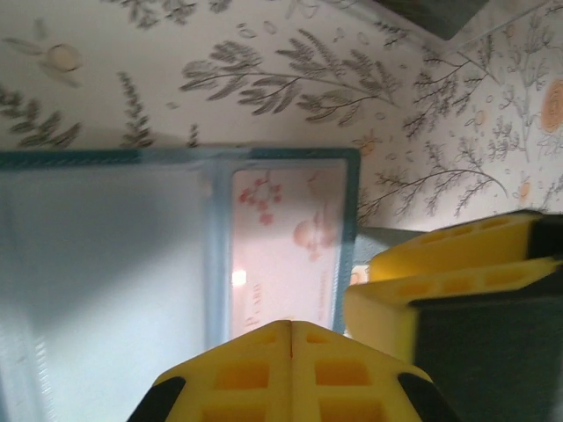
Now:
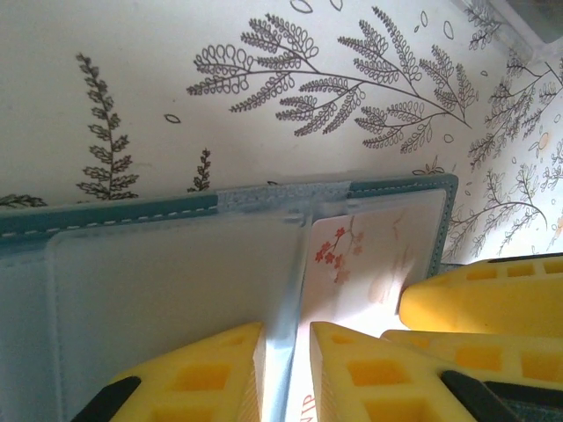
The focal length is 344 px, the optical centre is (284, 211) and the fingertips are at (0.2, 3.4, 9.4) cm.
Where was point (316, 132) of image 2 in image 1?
[268, 112]
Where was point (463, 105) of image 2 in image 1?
[388, 90]
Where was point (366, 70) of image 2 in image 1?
[300, 70]
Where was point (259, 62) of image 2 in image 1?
[223, 69]
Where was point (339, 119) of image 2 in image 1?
[284, 103]
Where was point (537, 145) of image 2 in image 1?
[473, 121]
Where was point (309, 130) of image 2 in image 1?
[263, 111]
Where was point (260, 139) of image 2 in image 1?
[230, 117]
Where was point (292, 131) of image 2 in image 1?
[251, 112]
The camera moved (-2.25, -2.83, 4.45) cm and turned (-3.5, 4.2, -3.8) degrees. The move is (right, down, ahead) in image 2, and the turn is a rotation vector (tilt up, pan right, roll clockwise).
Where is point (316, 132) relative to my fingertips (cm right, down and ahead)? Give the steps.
Same point in image 1: (268, 112)
Lens distortion: small
Without the rotation = (268, 112) rotated by (3.5, -4.2, 3.8) degrees = (250, 86)
Shift in x = 250 - 316 = -66 px
Pixels from centre = 250 - 284 = -34 px
Depth = (focal length * move right - pixels from centre * move ahead) / shift = (344 * (-2.25) - (-34) * 4.45) / (-66) = (-774 - (-151.3)) / (-66) = -622.7 / (-66) = 9.4 cm
Right of the camera = (x - centre x) * depth / focal length = (316 - 284) * 9.4 / 344 = 0.9 cm
Down from the camera = (y - centre y) * depth / focal length = (132 - 211) * 9.4 / 344 = -2.2 cm
Offset = (right, down, depth) - fingertips = (0.9, -2.2, 9.4) - (0.2, 3.4, 9.4) = (0.7, -5.6, 0.0) cm
Between the fingers? no
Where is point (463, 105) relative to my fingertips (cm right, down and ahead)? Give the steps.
Same point in image 1: (388, 90)
Lens distortion: small
Without the rotation = (388, 90) rotated by (3.5, -4.2, 3.8) degrees = (372, 75)
Shift in x = 372 - 463 = -91 px
Pixels from centre = 372 - 284 = 88 px
Depth = (focal length * move right - pixels from centre * move ahead) / shift = (344 * (-2.25) - 88 * 4.45) / (-91) = (-774 - 391.6) / (-91) = -1165.6 / (-91) = 12.8 cm
Right of the camera = (x - centre x) * depth / focal length = (463 - 284) * 12.8 / 344 = 6.7 cm
Down from the camera = (y - centre y) * depth / focal length = (105 - 211) * 12.8 / 344 = -3.9 cm
Offset = (right, down, depth) - fingertips = (6.7, -3.9, 12.8) - (0.2, 3.4, 9.4) = (6.5, -7.3, 3.4) cm
Between the fingers? no
